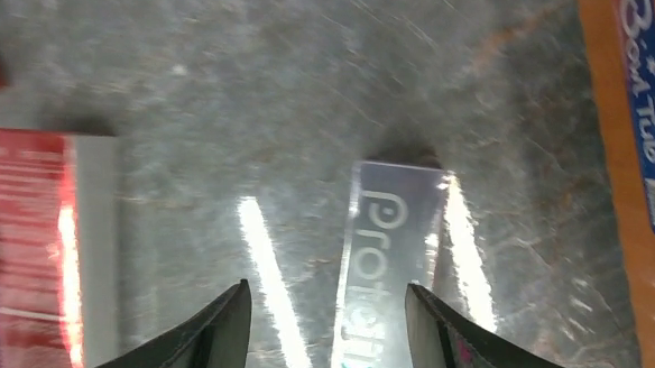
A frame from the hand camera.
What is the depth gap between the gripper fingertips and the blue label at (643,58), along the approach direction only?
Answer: ~2.1in.
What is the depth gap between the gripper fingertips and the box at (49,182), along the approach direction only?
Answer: ~3.5in.
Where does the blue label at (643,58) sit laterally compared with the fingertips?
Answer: Right 4.1in.
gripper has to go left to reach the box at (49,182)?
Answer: Yes.
